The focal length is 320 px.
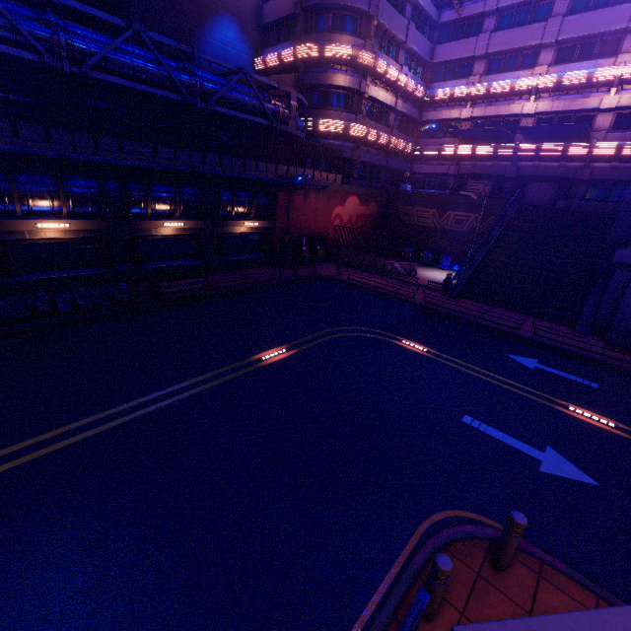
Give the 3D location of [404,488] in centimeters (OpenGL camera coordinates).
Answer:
(181, -350, -639)

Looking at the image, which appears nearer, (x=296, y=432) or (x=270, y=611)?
(x=270, y=611)

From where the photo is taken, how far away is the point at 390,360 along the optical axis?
1141 centimetres

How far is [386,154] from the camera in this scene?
29.7m

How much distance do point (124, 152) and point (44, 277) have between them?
6.64 metres

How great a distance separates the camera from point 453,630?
348 cm

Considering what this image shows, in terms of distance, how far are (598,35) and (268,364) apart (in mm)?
33021

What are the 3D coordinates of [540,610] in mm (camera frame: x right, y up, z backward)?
(3191, -4182, -4469)

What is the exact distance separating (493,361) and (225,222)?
16.0 metres

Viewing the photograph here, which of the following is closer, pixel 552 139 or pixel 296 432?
pixel 296 432

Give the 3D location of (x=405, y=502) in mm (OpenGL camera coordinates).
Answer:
(1744, -3611, -6098)

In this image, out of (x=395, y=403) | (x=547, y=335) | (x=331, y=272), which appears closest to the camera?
(x=395, y=403)

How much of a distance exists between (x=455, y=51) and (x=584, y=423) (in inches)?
1313

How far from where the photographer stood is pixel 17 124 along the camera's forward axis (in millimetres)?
11820

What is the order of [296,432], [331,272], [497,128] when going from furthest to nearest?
[497,128], [331,272], [296,432]

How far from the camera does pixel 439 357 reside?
12.0 m

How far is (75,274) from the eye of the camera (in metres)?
14.6

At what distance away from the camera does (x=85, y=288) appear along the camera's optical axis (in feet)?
41.3

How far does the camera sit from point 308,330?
13164 mm

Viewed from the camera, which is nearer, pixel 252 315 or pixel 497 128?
pixel 252 315

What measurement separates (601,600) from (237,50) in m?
34.5

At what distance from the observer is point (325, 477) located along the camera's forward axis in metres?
6.46

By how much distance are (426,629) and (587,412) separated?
8621mm
